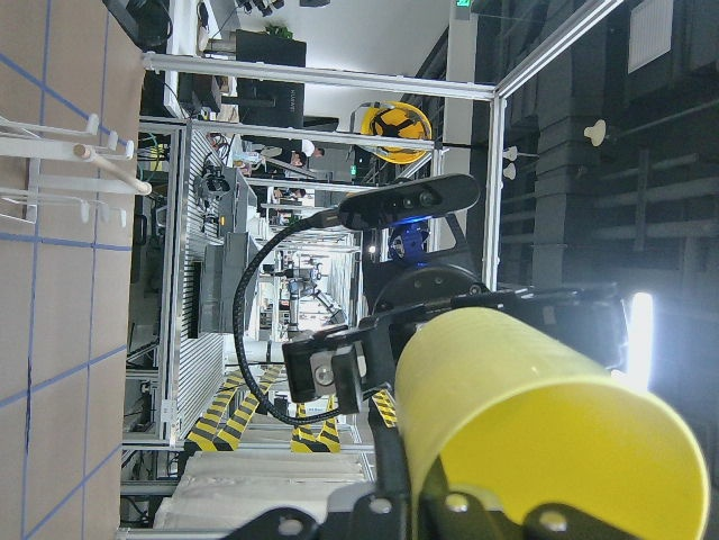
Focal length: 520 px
point-to-point distance point [416, 405]–the cup located at [539, 426] ... 65mm
depth of the cup located at [539, 426] ... 190mm
point [494, 469] depth estimate ... 198mm
point [560, 305] depth from viewpoint ... 227mm
point [499, 475] depth (from camera) ... 198mm
camera depth of point [196, 194] ... 2008mm
